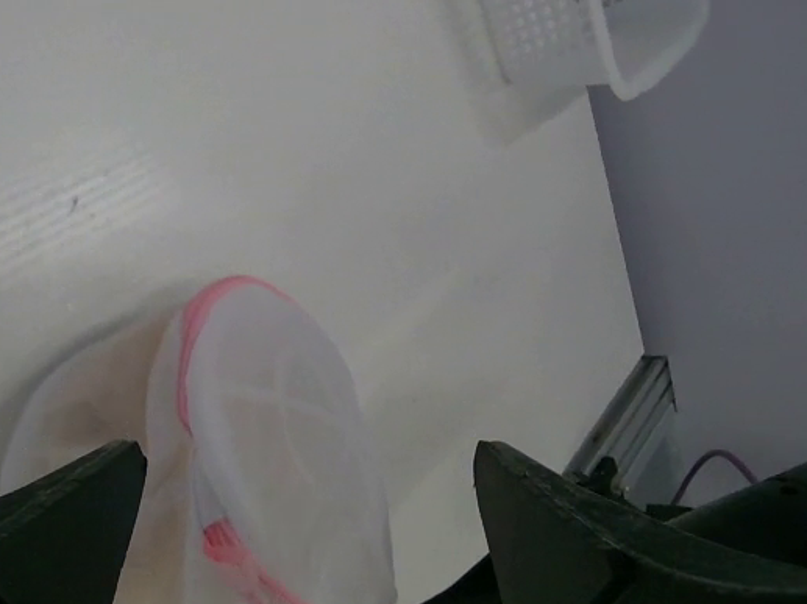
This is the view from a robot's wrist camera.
> Give the straight-line distance between the bag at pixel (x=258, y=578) and the tool tip. [inches] Round it. Just the number.
3
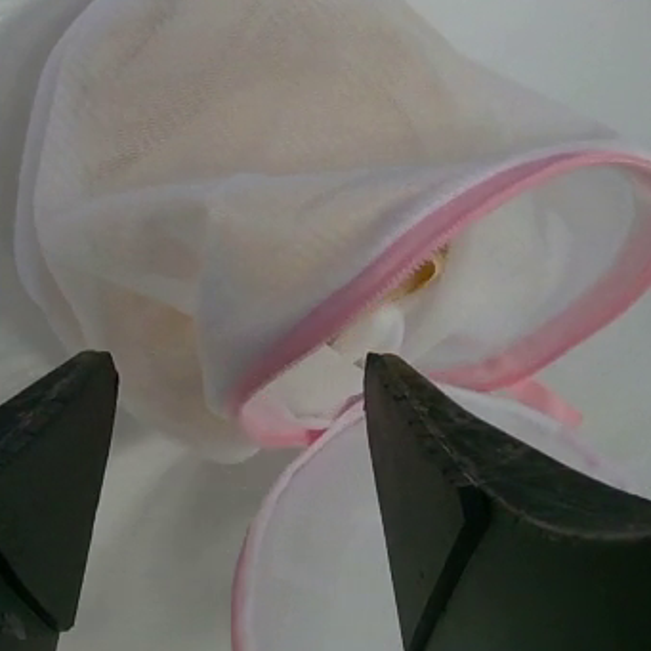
> Give the straight-line distance between the laundry bag at pixel (x=195, y=102) and the tool tip. [inches] Round it. Just the number.
5
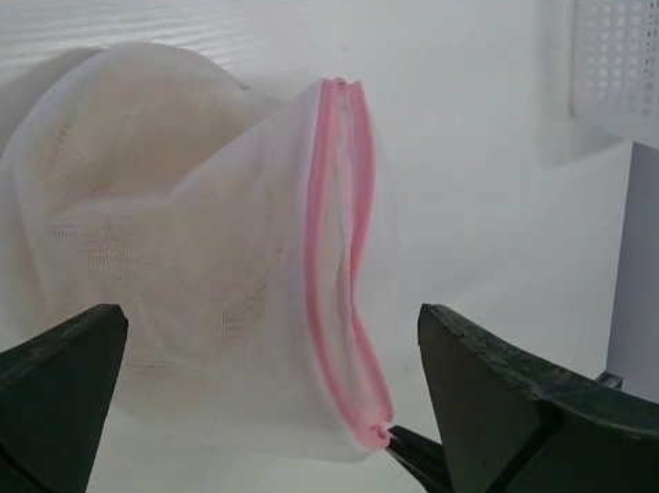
> Give the straight-line distance between the pink zipper and the tool tip. [inches] Round it. Just the number.
4
